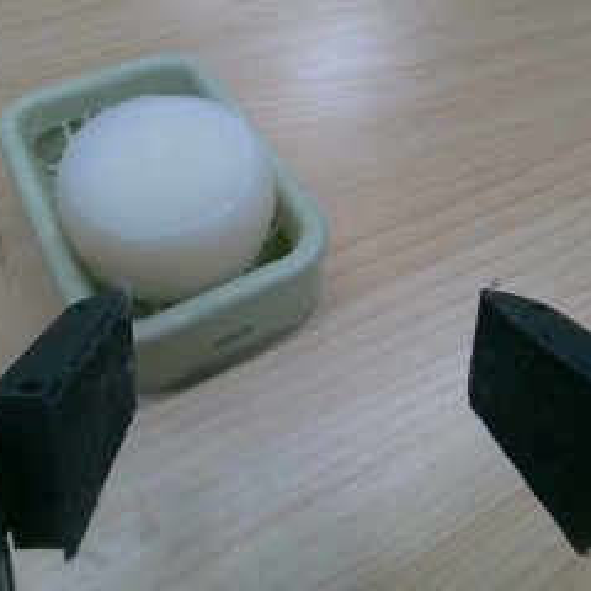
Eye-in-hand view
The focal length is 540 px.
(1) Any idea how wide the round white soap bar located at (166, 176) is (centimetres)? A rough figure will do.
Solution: 6 cm
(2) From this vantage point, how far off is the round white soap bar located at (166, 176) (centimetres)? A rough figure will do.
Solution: 15 cm
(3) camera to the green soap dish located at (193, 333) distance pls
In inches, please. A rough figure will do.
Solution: 6 in
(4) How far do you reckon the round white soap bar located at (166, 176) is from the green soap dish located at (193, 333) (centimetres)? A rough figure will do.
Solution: 5 cm
